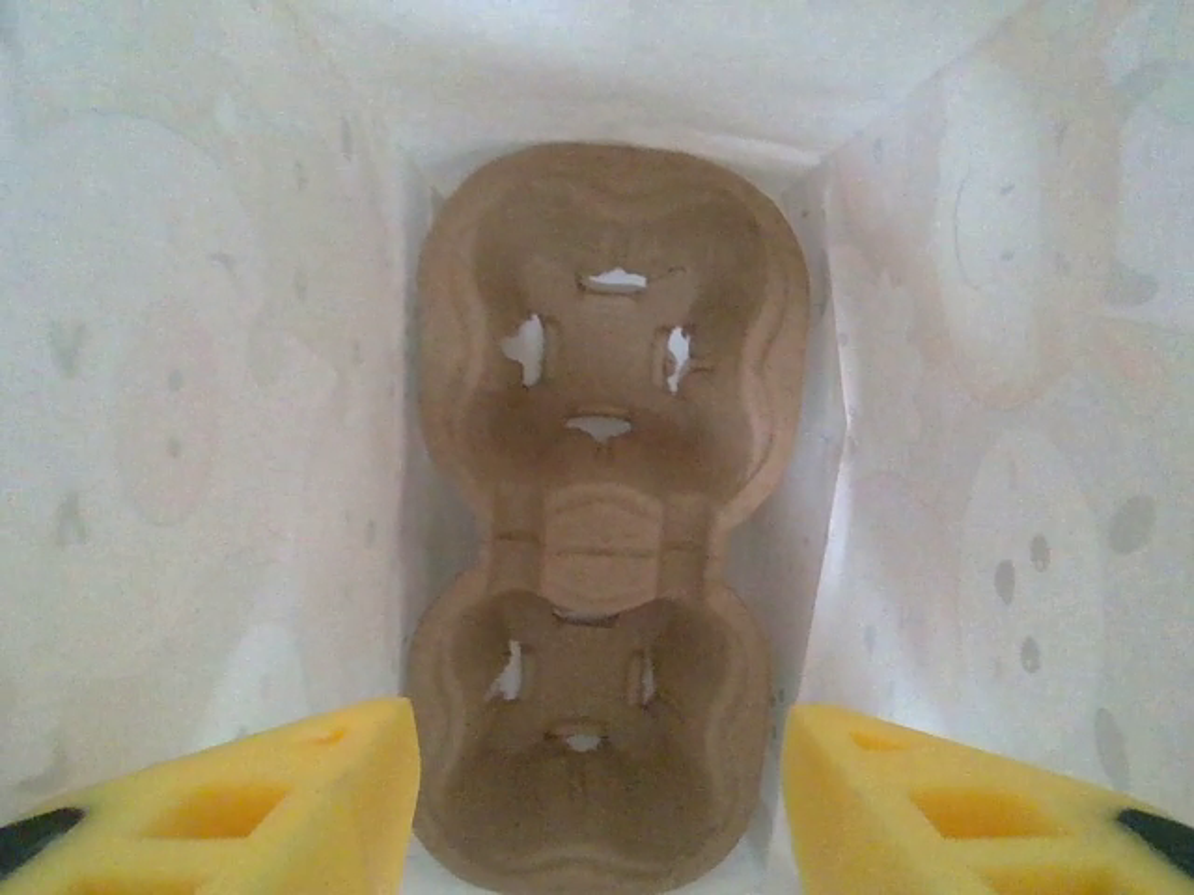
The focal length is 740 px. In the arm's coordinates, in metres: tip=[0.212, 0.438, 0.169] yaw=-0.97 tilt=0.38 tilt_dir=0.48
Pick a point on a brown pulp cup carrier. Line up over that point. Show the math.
Brown pulp cup carrier: at (597, 541)
Where the gripper would land: (583, 548)
Offset right in the image ≈ 0.004 m
Offset up in the image ≈ 0.002 m
Image right, in the arm's axes = (cos(yaw), sin(yaw)) = (cos(-0.97), sin(-0.97)) = (0.565, -0.825)
Image up, in the arm's axes = (-sin(yaw), cos(yaw)) = (0.825, 0.565)
Move = offset right × image right + offset up × image up = 0.004 × (0.565, -0.825) + 0.002 × (0.825, 0.565) = (0.004, -0.002) m
Target = tip + move = (0.212, 0.438) + (0.004, -0.002) = (0.216, 0.436) m
Length of the move = √(0.004² + (-0.002)²) = 0.004 m
Lined up before moving (within 0.02 m)? 0.004 < 0.02, so yes
